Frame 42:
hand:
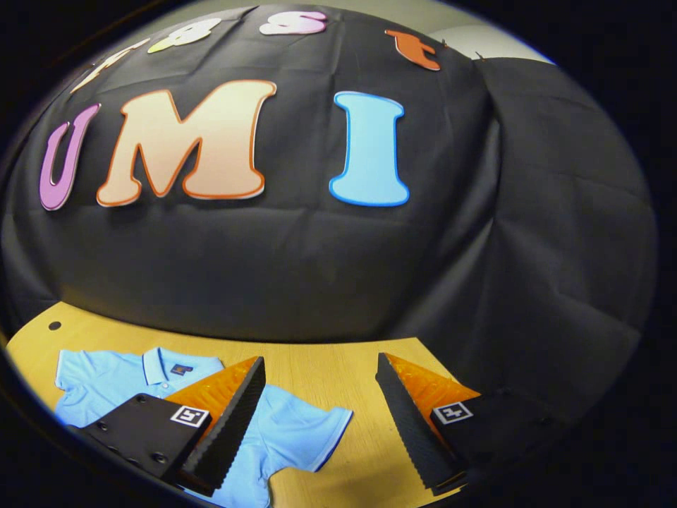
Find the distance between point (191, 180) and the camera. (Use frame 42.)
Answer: Its depth is about 311 millimeters.
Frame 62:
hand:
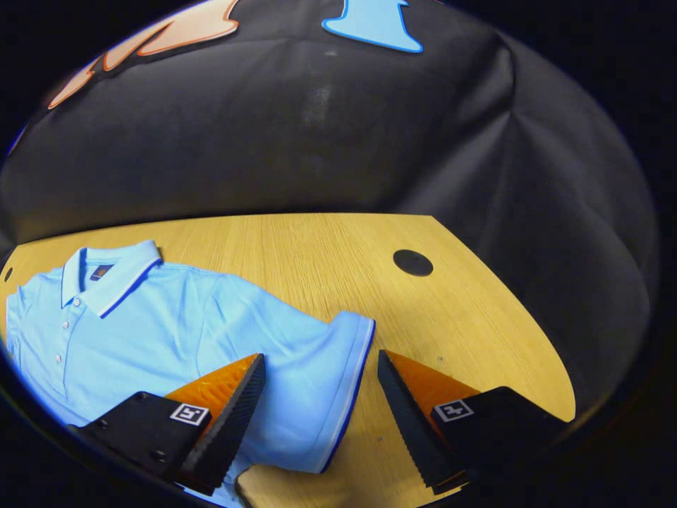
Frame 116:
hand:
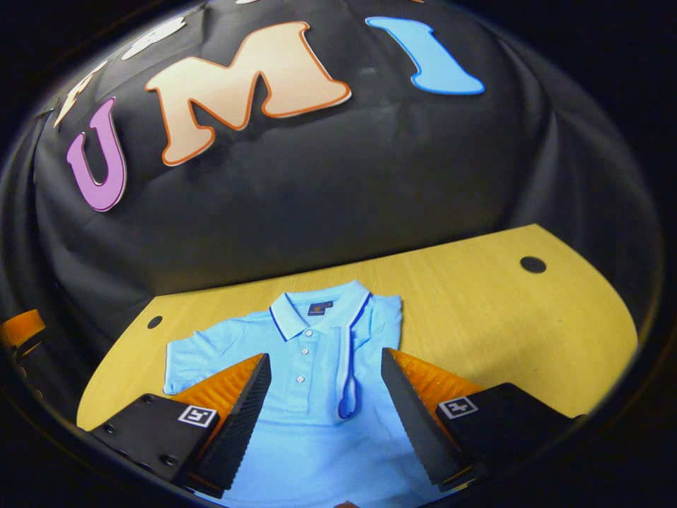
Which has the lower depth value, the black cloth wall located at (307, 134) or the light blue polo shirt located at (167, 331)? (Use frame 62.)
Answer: The light blue polo shirt is closer.
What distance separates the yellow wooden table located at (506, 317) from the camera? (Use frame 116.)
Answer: Its depth is about 235 millimeters.
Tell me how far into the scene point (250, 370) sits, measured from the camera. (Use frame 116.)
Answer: I'd say 108 millimeters.
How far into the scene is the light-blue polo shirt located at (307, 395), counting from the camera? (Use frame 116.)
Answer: It's roughly 209 millimeters from the lens.
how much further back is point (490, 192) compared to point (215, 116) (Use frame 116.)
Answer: 105 millimeters behind.
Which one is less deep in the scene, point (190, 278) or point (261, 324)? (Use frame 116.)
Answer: The nearer one is point (261, 324).
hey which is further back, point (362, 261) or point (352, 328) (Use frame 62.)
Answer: Point (362, 261) is more distant.
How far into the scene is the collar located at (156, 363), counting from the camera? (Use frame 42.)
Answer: The camera is 259 millimeters from the collar located at (156, 363).
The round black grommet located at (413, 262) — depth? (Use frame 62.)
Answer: It's 262 millimeters away.
